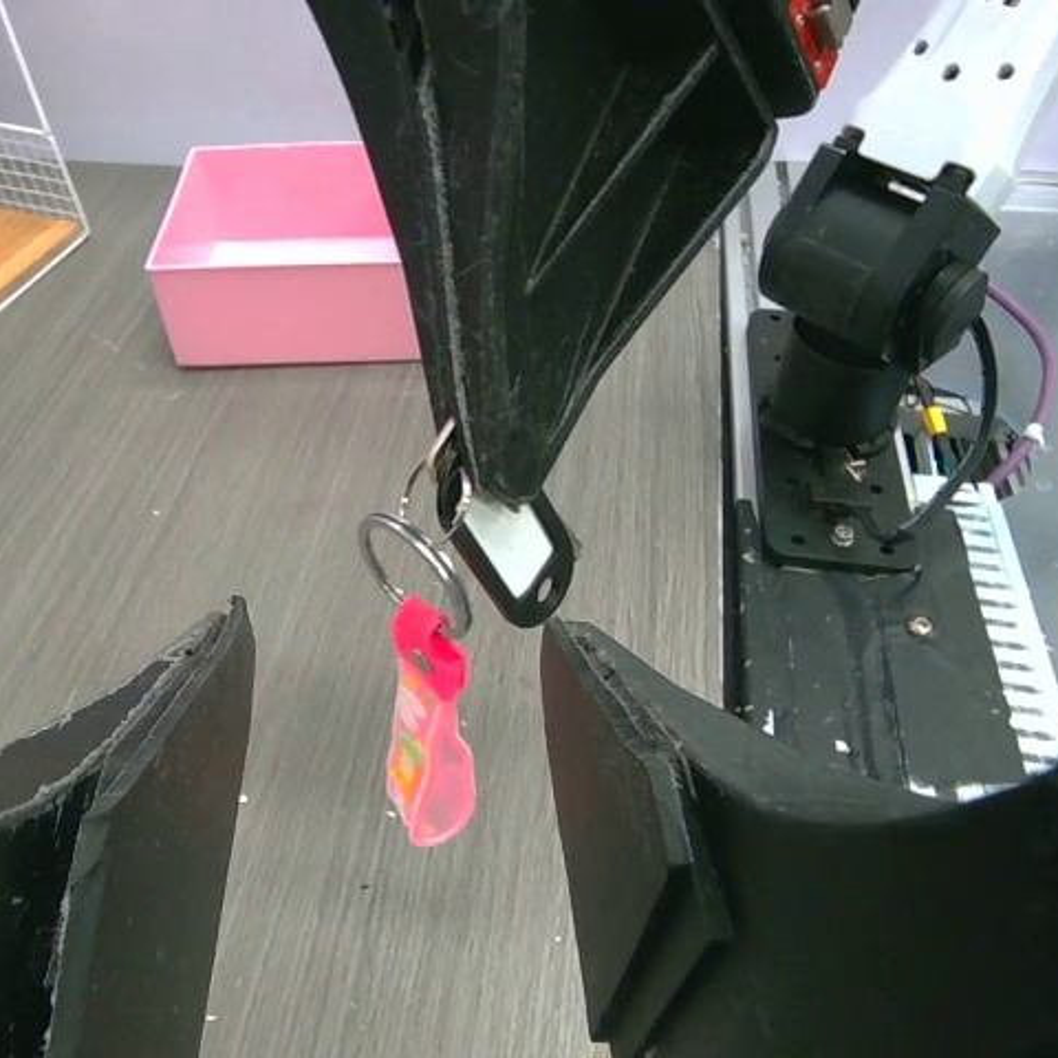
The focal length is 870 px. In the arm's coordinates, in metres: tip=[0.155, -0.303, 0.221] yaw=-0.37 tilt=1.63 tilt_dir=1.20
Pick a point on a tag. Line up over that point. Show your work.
Tag: at (428, 761)
Where the gripper would land: (456, 989)
Offset right in the image ≈ -0.001 m
Offset up in the image ≈ 0.017 m
Image right, in the arm's axes = (cos(yaw), sin(yaw)) = (cos(-0.37), sin(-0.37)) = (0.932, -0.362)
Image up, in the arm's axes = (-sin(yaw), cos(yaw)) = (0.362, 0.932)
Move = offset right × image right + offset up × image up = -0.001 × (0.932, -0.362) + 0.017 × (0.362, 0.932) = (0.005, 0.016) m
Target = tip + move = (0.155, -0.303) + (0.005, 0.016) = (0.160, -0.287) m
Distance to move = √(0.005² + 0.016²) = 0.017 m
Already lined up (within 0.02 m)? 0.017 < 0.02, so yes
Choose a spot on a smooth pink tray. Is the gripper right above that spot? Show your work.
Smooth pink tray: at (267, 292)
Where the gripper would land: (456, 989)
Offset right in the image ≈ -0.092 m
Offset up in the image ≈ 0.347 m
Image right, in the arm's axes = (cos(yaw), sin(yaw)) = (cos(-0.37), sin(-0.37)) = (0.932, -0.362)
Image up, in the arm's axes = (-sin(yaw), cos(yaw)) = (0.362, 0.932)
Move = offset right × image right + offset up × image up = -0.092 × (0.932, -0.362) + 0.347 × (0.362, 0.932) = (0.040, 0.357) m
Target = tip + move = (0.155, -0.303) + (0.040, 0.357) = (0.195, 0.054) m
Distance to move = √(0.040² + 0.357²) = 0.359 m
Lined up (within 0.02 m)? 0.359 ≥ 0.02, so no
